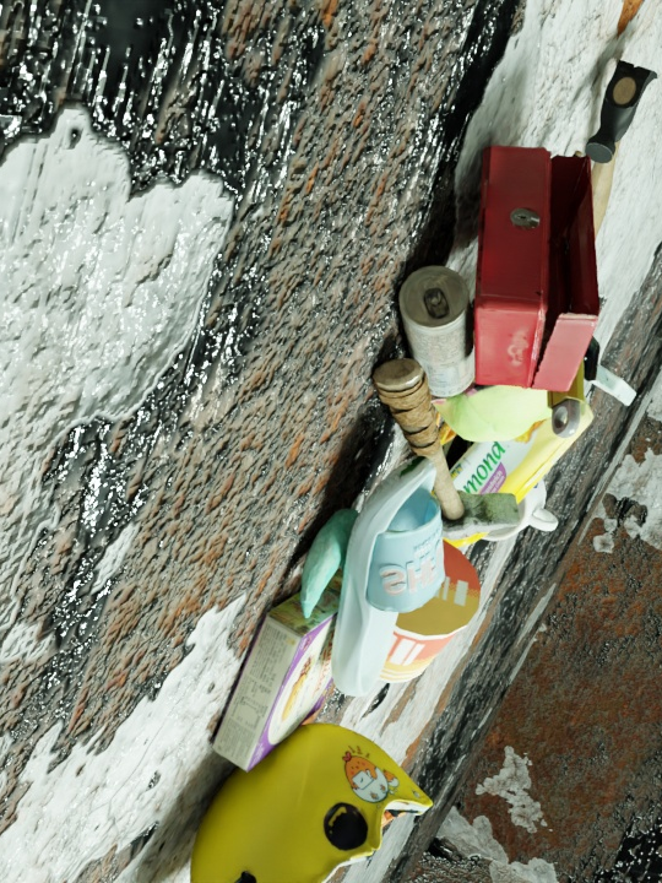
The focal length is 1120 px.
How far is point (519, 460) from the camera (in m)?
1.210
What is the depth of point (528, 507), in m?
1.350
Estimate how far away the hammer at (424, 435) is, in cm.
101.0
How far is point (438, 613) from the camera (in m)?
1.099
